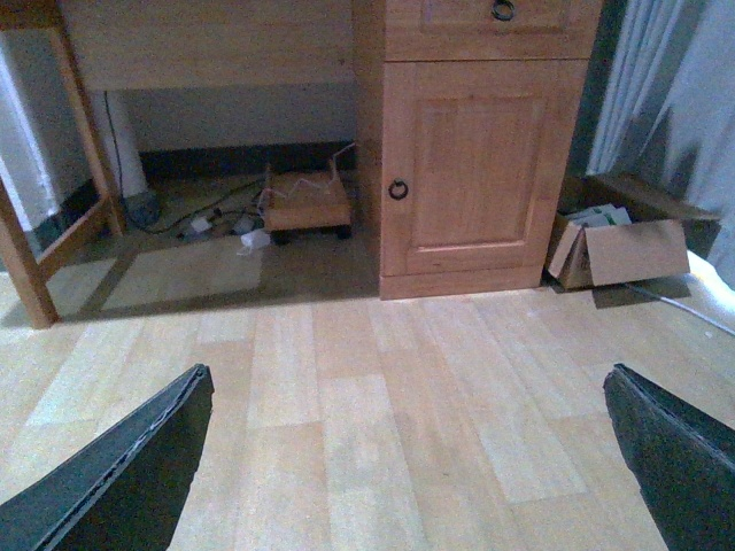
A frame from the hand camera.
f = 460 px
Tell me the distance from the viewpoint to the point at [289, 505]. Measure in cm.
65.6
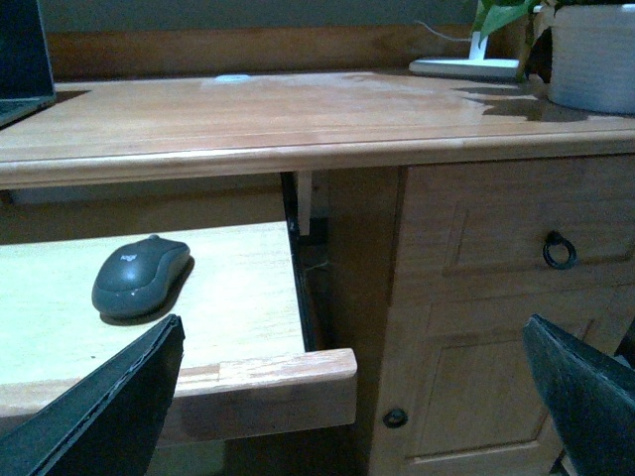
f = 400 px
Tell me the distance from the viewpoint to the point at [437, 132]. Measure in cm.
42.3
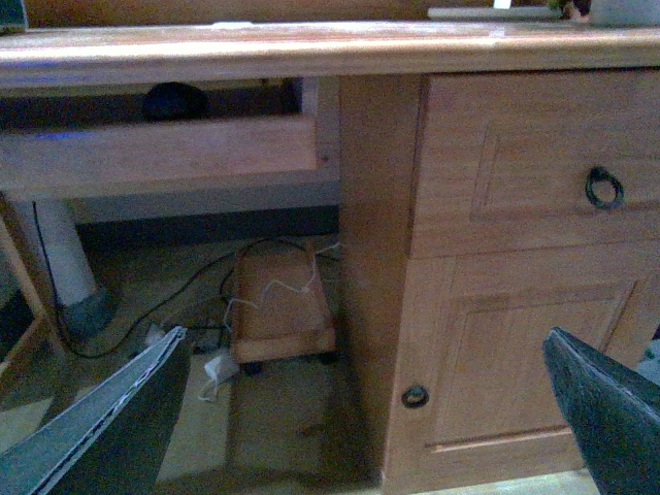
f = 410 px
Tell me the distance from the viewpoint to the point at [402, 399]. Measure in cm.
60.5
